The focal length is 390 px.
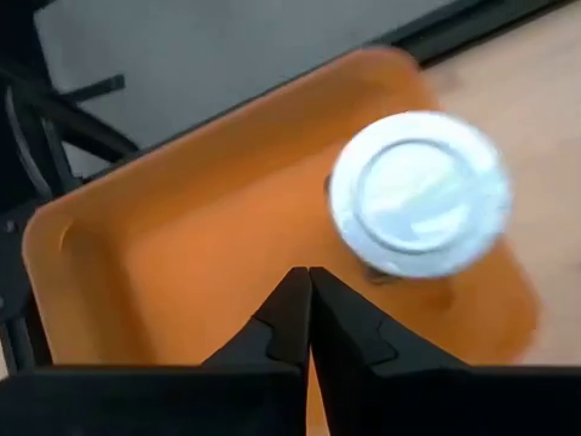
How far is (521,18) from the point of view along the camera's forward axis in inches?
8.15

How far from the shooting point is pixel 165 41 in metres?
1.199

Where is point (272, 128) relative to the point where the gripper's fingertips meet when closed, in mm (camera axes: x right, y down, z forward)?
(-12, -61, 72)

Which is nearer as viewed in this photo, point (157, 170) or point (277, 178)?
point (157, 170)

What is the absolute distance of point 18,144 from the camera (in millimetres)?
197

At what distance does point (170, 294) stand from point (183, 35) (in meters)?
1.173

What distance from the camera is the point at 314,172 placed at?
0.218 metres

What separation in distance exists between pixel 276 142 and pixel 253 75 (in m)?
1.011

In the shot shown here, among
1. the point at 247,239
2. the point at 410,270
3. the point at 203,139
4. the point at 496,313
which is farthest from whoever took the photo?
the point at 247,239

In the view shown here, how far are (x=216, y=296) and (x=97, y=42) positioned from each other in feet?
4.363

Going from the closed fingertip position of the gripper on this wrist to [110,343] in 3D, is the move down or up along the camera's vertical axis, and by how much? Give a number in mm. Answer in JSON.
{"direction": "down", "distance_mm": 43}

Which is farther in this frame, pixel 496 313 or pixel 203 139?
pixel 496 313

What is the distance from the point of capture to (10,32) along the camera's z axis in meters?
1.104

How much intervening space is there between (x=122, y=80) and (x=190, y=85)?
0.234 meters

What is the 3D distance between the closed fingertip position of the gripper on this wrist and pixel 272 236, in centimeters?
10.8

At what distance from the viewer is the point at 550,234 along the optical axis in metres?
0.197

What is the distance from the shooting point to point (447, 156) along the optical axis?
0.102 m

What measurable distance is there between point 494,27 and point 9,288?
0.296 meters

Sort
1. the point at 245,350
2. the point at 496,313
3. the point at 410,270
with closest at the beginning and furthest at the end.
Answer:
the point at 245,350, the point at 410,270, the point at 496,313

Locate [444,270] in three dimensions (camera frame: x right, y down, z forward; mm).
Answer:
(40, 14, 103)

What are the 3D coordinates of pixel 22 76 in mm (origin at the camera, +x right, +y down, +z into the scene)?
(-754, -396, 1054)

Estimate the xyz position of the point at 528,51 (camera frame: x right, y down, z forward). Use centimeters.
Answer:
(12.3, -8.6, 20.9)

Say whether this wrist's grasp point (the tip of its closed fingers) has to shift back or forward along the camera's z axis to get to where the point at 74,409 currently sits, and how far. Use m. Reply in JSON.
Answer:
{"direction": "back", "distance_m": 0.076}

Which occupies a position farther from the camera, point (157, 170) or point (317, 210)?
point (317, 210)

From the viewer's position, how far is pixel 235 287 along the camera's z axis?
215mm

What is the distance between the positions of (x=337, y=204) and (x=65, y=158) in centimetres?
18.0

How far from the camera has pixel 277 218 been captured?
218mm
